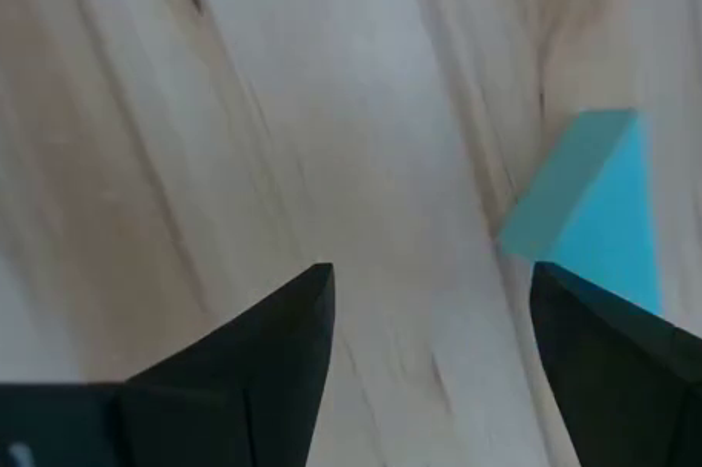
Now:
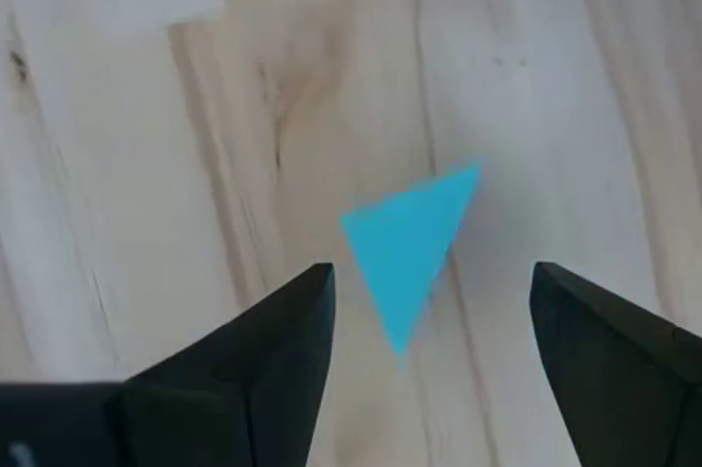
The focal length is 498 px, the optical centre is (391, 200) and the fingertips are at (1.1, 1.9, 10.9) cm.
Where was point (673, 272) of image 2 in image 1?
out of view
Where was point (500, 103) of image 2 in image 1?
out of view
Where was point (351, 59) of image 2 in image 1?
out of view
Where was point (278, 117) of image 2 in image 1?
[540, 42]
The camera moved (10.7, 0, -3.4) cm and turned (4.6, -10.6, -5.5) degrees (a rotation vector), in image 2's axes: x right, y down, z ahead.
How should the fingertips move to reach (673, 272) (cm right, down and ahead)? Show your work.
Match in image 1: out of view, so can't triangulate
Estimated depth: about 16.0 cm
Right of the camera = (x - centre x) * depth / focal length = (673 - 391) * 16.0 / 498 = 9.1 cm
Down from the camera = (y - centre y) * depth / focal length = (272 - 200) * 16.0 / 498 = 2.3 cm
Offset = (right, down, depth) - fingertips = (9.1, 2.3, 16.0) - (1.1, 1.9, 10.9) = (8.0, 0.4, 5.1) cm
Would closing now pinch that exact spot? no
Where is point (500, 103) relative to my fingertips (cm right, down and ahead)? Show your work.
Match in image 1: out of view, so can't triangulate
Estimated depth: about 16.1 cm
Right of the camera = (x - centre x) * depth / focal length = (500 - 391) * 16.1 / 498 = 3.5 cm
Down from the camera = (y - centre y) * depth / focal length = (103 - 200) * 16.1 / 498 = -3.1 cm
Offset = (right, down, depth) - fingertips = (3.5, -3.1, 16.1) - (1.1, 1.9, 10.9) = (2.4, -5.0, 5.2) cm
Would closing now pinch that exact spot? no
